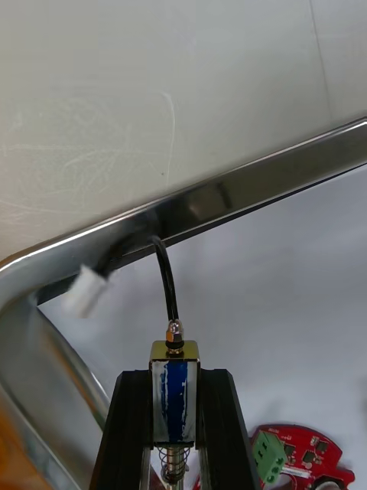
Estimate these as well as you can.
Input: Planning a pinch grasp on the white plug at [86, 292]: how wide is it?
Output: 1.2 cm.
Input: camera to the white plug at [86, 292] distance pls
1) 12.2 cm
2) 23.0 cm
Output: 1
